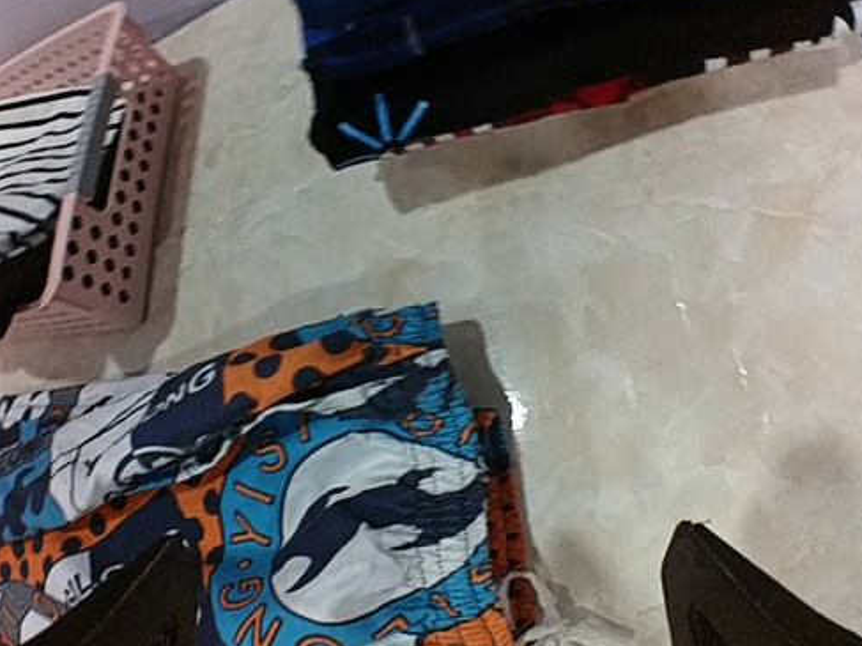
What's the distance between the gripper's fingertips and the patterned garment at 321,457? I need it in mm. 153 millimeters.
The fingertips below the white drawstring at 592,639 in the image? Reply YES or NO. NO.
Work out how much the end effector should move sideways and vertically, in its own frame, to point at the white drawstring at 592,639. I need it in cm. To line the gripper up with the white drawstring at 592,639 in its own frame, it should move 7.1 centimeters to the right and 15.0 centimeters down.
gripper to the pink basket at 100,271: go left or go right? I'm going with left.
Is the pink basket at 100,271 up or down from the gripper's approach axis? For pointing at the pink basket at 100,271, the required vertical shift in the end effector's frame is down.
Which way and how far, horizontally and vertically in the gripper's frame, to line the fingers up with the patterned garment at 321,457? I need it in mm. Go 43 millimeters to the left and 85 millimeters down.
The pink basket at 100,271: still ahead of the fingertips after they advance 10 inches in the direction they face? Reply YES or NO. NO.
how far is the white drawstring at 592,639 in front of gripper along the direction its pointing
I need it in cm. I'd say 6.7 centimeters.
